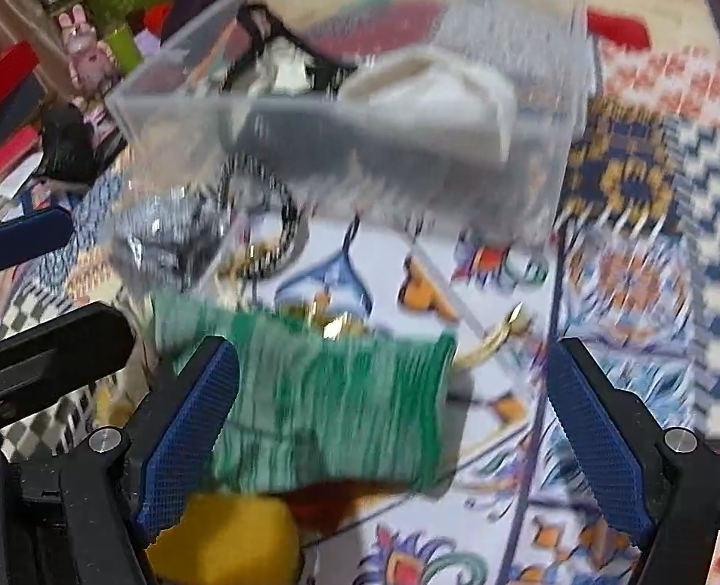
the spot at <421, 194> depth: 8.3 in.
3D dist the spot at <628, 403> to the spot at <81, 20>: 51.5 in.
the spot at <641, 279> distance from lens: 7.4 in.
